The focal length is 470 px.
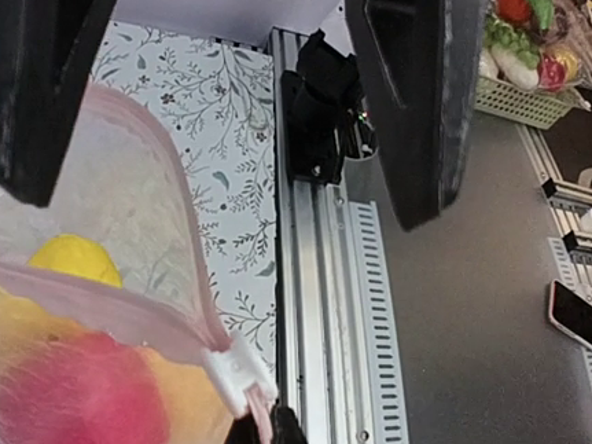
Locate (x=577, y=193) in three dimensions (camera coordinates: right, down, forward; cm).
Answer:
(52.4, -4.5, 76.5)

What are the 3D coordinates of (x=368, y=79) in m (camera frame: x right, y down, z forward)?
(0.016, -0.031, 0.100)

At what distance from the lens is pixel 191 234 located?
18.72 inches

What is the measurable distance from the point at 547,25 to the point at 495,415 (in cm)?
60.9

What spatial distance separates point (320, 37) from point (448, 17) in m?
0.462

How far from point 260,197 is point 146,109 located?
0.180m

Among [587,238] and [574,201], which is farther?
[574,201]

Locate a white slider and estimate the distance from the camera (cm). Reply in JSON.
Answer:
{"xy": [238, 377], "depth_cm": 8.7}

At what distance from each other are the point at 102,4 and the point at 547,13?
0.793m

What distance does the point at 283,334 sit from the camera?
0.453m

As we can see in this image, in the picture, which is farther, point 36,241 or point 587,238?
point 587,238

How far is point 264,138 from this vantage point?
0.586 m

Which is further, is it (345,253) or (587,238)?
(587,238)

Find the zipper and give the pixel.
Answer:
(50, 294)

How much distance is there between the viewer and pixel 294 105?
23.64 inches

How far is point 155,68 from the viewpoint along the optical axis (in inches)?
23.15

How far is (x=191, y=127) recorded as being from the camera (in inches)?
21.74

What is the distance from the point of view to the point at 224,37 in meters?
0.724

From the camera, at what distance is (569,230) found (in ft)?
2.400
